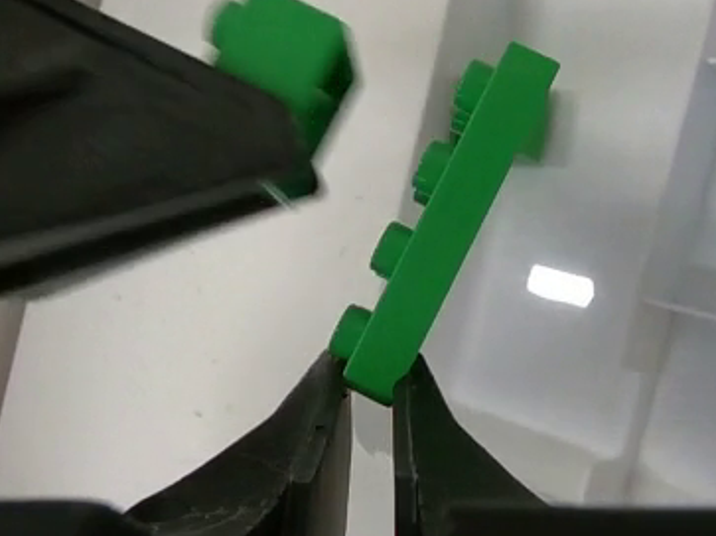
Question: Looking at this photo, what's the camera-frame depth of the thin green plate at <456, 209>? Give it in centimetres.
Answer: 12.8

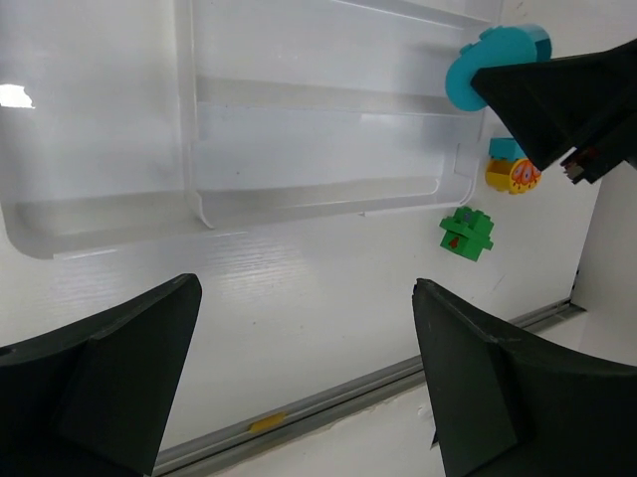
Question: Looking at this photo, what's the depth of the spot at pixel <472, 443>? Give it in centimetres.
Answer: 9.1

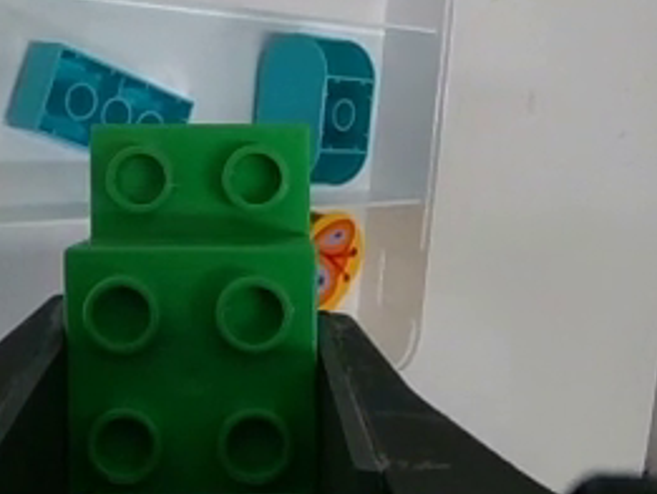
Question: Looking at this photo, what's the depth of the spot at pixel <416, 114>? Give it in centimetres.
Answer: 47.4

